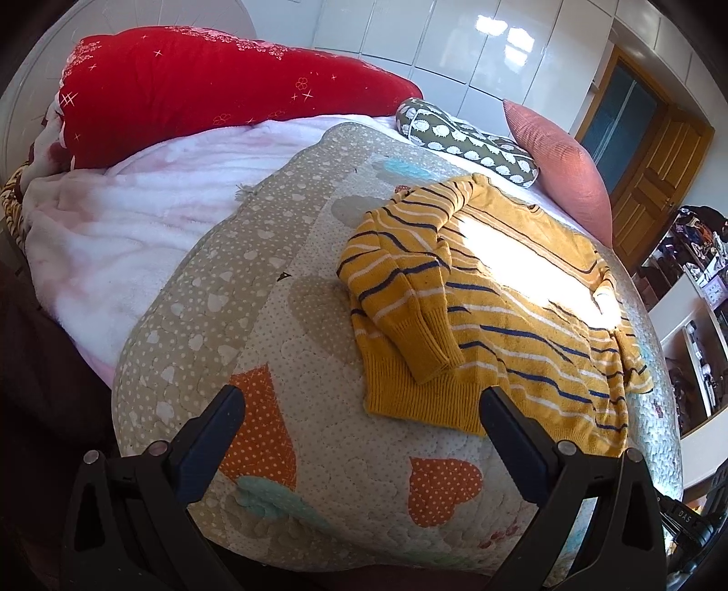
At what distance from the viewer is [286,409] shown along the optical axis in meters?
0.164

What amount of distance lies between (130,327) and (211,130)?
472 mm

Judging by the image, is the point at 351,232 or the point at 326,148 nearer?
the point at 351,232

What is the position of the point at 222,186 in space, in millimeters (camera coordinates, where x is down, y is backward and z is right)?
(-155, -306, -180)

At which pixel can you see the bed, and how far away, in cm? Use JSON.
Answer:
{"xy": [318, 318], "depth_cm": 20.9}

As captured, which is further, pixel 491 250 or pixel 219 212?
pixel 491 250

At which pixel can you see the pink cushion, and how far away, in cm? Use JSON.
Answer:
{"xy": [564, 167], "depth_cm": 47.1}

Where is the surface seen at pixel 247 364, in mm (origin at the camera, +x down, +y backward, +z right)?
(39, -174, -77)

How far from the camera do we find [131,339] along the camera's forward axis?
0.161 m

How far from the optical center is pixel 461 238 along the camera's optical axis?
1.127ft

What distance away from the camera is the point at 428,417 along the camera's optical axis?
0.179 metres

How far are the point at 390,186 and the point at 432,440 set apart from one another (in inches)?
14.28

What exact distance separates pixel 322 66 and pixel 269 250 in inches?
21.70

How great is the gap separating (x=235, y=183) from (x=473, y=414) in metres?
0.372

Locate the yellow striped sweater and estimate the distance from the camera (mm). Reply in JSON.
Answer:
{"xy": [492, 309], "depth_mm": 246}

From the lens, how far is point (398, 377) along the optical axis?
187 mm

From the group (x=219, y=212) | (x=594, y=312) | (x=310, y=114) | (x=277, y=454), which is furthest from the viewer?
(x=310, y=114)

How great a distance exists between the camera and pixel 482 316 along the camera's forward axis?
24.1 cm

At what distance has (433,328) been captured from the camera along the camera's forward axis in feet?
0.601

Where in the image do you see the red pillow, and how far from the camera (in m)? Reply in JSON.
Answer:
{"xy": [218, 86], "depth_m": 0.354}

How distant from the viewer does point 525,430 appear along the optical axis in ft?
0.239
